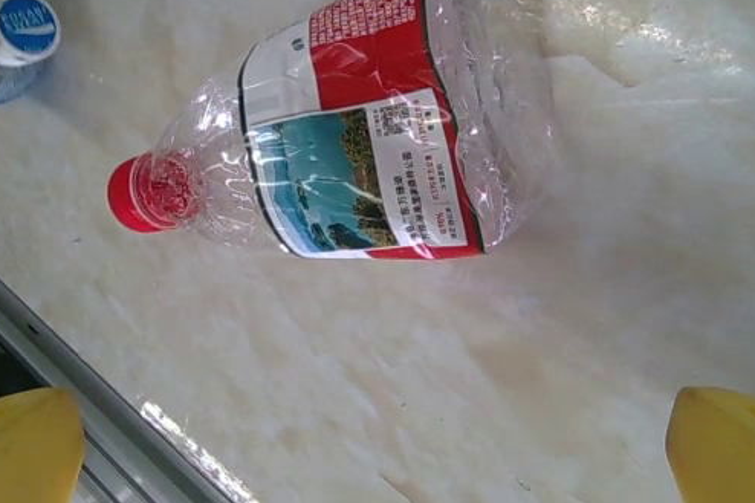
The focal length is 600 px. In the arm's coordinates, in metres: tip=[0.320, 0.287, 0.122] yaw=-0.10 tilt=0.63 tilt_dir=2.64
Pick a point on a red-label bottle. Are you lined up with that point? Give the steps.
Red-label bottle: at (372, 132)
Where the gripper would land if lowered vertically: (574, 240)
Offset right in the picture ≈ -0.053 m
Offset up in the picture ≈ 0.033 m
Picture right, in the arm's axes = (cos(yaw), sin(yaw)) = (cos(-0.10), sin(-0.10)) = (0.995, -0.100)
Picture up, in the arm's axes = (-sin(yaw), cos(yaw)) = (0.100, 0.995)
Move = offset right · picture right + offset up · picture up = -0.053 · (0.995, -0.100) + 0.033 · (0.100, 0.995) = (-0.049, 0.038) m
New position = tip + move = (0.320, 0.287) + (-0.049, 0.038) = (0.271, 0.325) m
Distance to move = √((-0.049)² + 0.038²) = 0.062 m
Lined up (within 0.02 m)? 0.062 ≥ 0.02, so no
